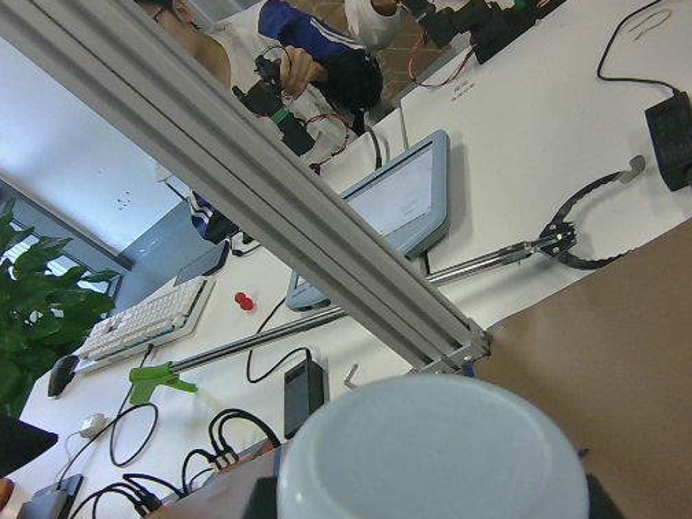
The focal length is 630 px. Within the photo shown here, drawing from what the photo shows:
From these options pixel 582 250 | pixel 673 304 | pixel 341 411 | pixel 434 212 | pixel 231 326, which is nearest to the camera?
pixel 341 411

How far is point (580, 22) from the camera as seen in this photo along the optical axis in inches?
35.81

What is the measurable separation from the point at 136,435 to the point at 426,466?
3.587 feet

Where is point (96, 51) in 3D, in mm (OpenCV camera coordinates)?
(-148, -124, 389)

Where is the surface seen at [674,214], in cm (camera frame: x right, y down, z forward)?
(32.0, -4.4, 60.2)

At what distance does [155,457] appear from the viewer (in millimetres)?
1018

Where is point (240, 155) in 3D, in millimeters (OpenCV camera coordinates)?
(-71, -70, 437)

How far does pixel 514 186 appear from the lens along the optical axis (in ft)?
2.62

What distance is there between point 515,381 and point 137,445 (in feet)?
2.53

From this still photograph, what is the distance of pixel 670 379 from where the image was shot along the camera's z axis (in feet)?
1.42

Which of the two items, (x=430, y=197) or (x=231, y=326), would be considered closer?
(x=430, y=197)

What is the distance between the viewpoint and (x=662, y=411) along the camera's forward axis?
1.396 feet

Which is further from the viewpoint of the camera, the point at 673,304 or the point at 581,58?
the point at 581,58

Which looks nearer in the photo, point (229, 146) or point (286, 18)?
point (229, 146)

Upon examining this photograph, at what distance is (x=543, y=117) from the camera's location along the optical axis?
840mm

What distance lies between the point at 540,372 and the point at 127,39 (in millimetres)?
388

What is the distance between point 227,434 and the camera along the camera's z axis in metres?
0.88

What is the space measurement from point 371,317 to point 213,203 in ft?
0.53

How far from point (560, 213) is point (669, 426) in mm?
320

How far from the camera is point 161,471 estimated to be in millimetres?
977

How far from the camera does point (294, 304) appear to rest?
951 mm

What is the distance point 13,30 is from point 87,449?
39.89 inches

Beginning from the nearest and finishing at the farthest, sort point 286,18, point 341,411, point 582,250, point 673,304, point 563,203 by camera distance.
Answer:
1. point 341,411
2. point 673,304
3. point 582,250
4. point 563,203
5. point 286,18
